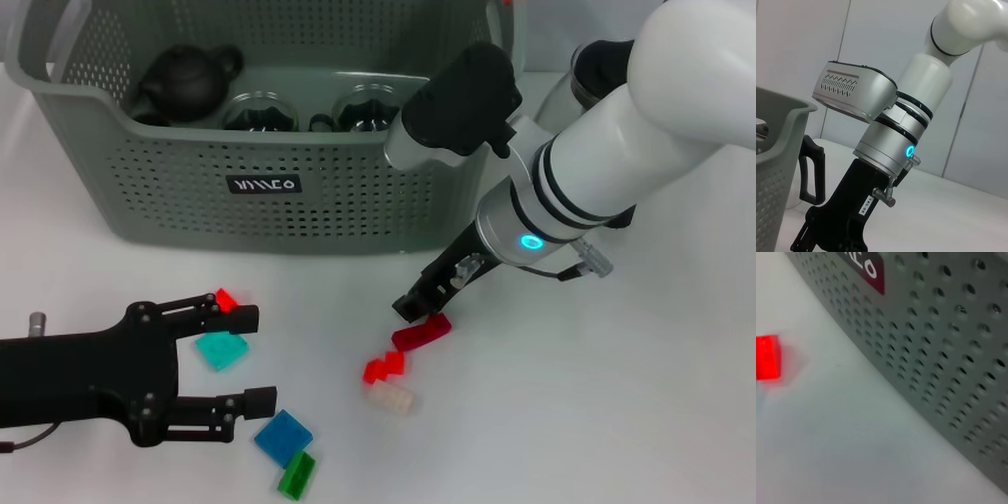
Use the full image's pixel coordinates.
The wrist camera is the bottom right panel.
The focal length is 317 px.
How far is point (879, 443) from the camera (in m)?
0.212
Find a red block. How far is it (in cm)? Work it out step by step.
Position in the image: (766, 357)
Endpoints: (764, 335), (770, 379)
Apparent span = √((770 − 764)² + (379 − 335)²) = 44 px
True span ≈ 3.2 cm
Distance from the camera = focal length × true span / apparent span = 317 × 3.2 / 44 = 23.1 cm
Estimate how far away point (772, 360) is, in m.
0.227
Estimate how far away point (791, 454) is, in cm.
21.3
